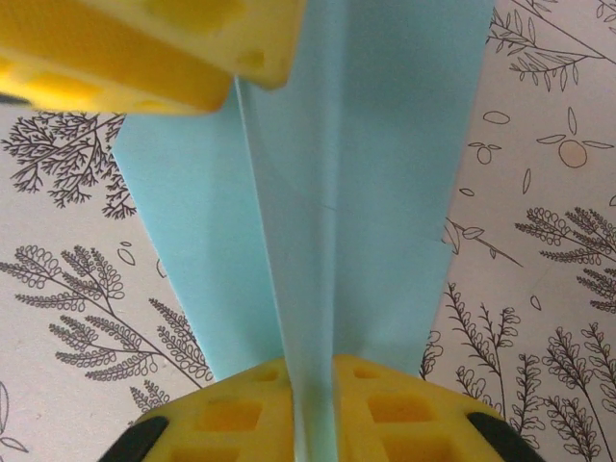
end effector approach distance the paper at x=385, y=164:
1.5 inches.
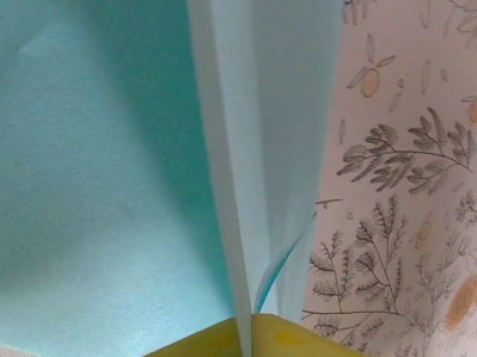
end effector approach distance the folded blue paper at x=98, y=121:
0.8 inches.
